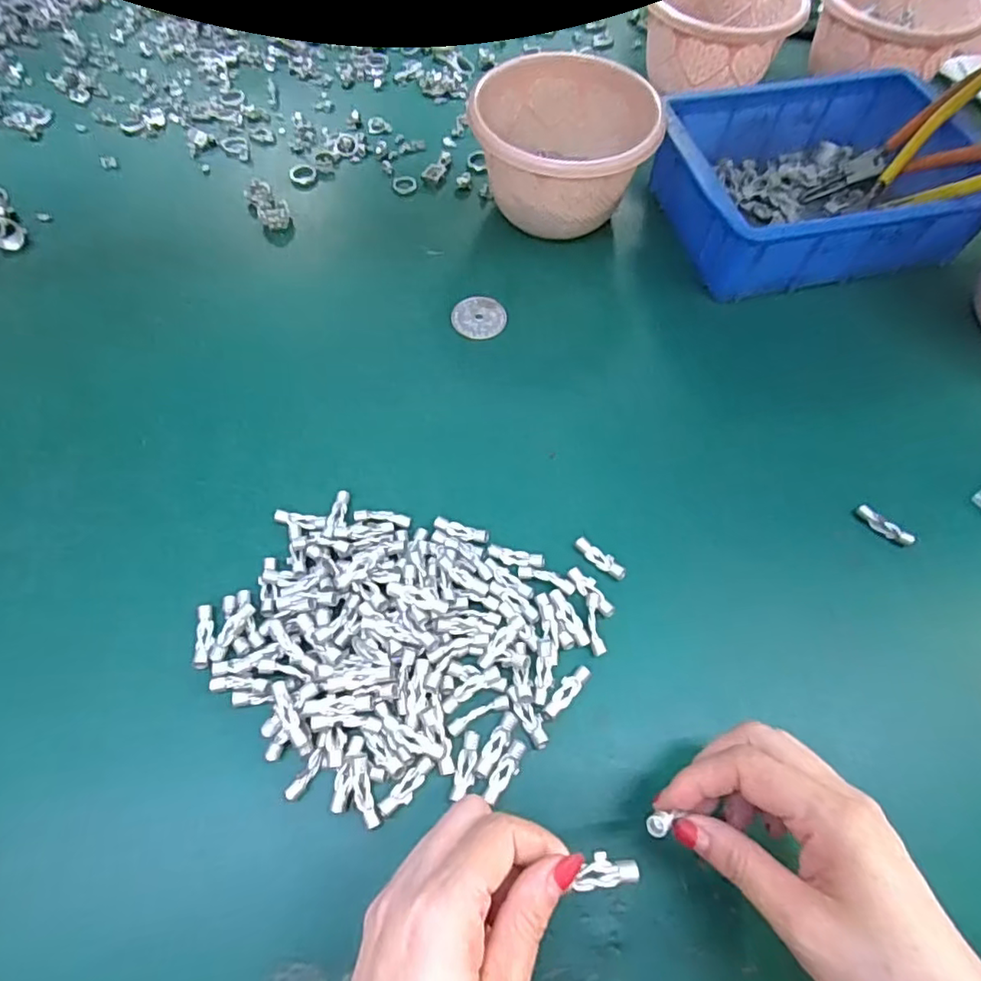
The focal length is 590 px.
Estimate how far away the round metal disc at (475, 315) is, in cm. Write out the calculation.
Edge pixels: (450, 318), (507, 318)
Physical span ≈ 4.5 cm
Span in the image = 507 - 450 = 57 px
Depth = focal length × physical span / span in the image = 590 × 4.5 / 57 = 46.6 cm
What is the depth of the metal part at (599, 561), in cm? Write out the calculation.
Edge pixels: (574, 542), (625, 576)
Physical span ≈ 3.8 cm
Span in the image = √((625 - 574)² + (576 - 542)²) = 61 px
Depth = focal length × physical span / span in the image = 590 × 3.8 / 61 = 36.8 cm
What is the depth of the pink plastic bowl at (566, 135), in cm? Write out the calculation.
Edge pixels: (468, 123), (665, 123)
Physical span ≈ 16.4 cm
Span in the image = 665 - 468 = 197 px
Depth = focal length × physical span / span in the image = 590 × 16.4 / 197 = 49.1 cm
